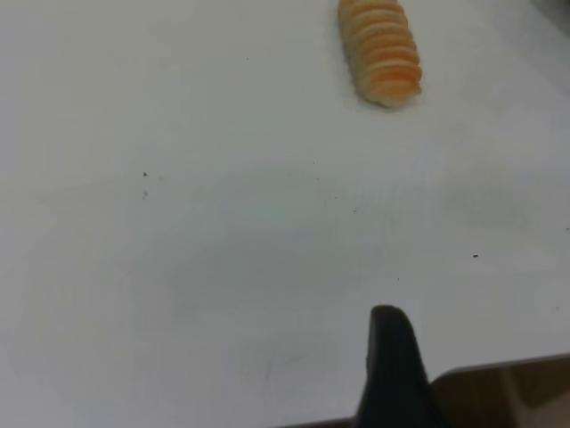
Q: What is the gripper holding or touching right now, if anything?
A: Nothing that can be seen.
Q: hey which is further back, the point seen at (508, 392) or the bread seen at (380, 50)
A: Of the point seen at (508, 392) and the bread seen at (380, 50), the more distant from the viewpoint is the bread.
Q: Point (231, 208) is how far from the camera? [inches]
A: Along the camera's viewing axis, point (231, 208) is 18.8 inches out.
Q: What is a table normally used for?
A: It gives a flat surface to put things on, for work or for meals.
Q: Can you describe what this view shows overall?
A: A pale, mostly bare surface with small dark specks and marks fills most of the view. A ridged, golden-orange item that looks like bread lies near the top edge. A dark, blurry shape pokes in at the bottom, next to a brown area beyond the surface's edge.
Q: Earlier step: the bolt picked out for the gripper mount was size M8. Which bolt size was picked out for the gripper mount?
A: M8
